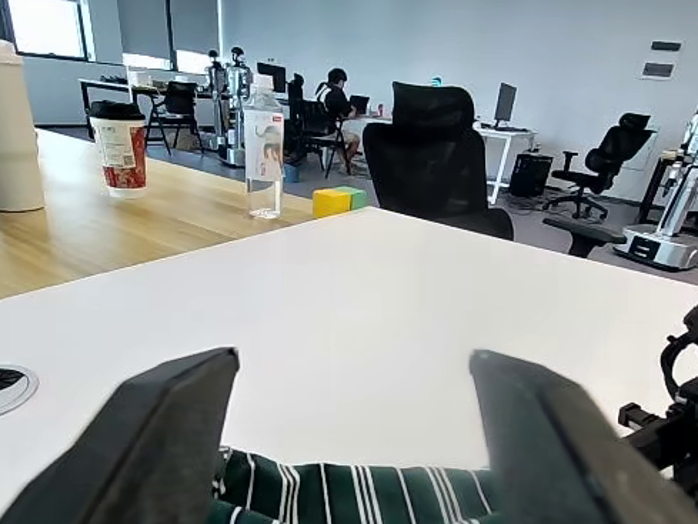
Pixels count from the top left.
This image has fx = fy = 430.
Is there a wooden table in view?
Yes.
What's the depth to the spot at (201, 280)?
43.0 cm.
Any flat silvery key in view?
No.
